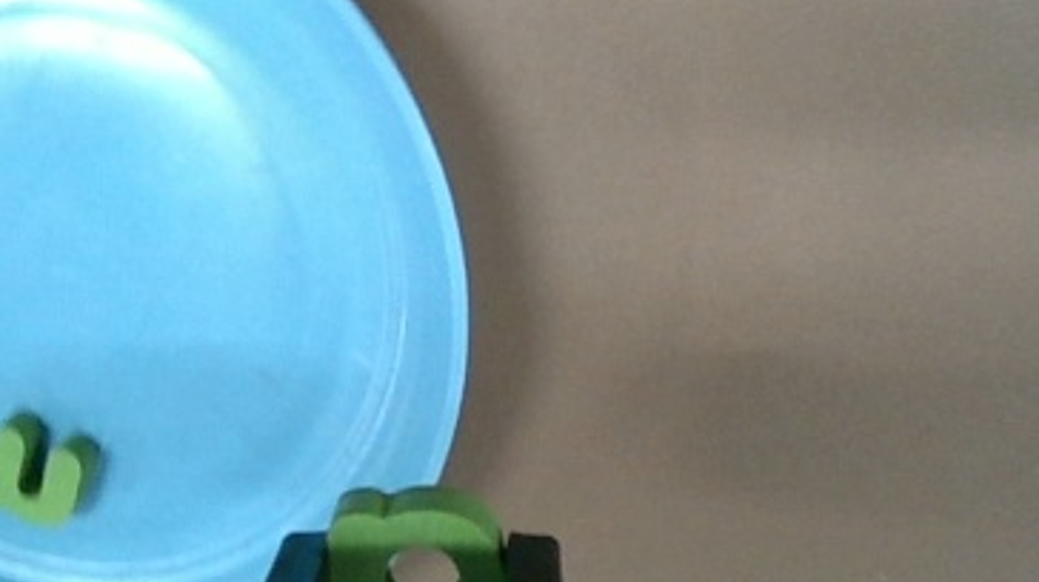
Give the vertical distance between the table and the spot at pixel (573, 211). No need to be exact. 0 in
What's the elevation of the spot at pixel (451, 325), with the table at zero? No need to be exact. 1 in
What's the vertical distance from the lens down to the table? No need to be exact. 9 in
